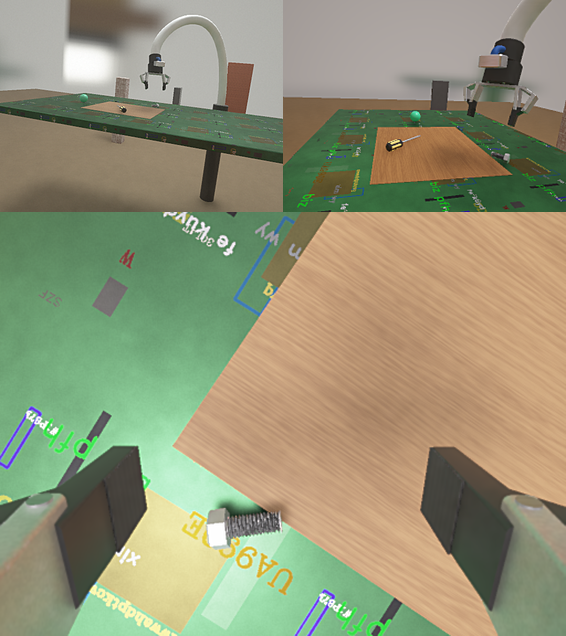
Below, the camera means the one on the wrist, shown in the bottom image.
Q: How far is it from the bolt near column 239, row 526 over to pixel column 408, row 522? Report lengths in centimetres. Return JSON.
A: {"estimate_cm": 9.4}
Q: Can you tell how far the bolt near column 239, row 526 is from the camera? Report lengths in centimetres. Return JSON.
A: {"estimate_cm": 18.9}
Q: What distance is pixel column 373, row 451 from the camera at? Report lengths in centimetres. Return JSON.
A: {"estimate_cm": 20.2}
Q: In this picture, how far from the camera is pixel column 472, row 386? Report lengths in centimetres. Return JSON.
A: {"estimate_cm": 20.1}
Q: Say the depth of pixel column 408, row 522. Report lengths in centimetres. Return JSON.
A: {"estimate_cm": 20.3}
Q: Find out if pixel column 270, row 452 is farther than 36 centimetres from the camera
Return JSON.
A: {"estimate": false}
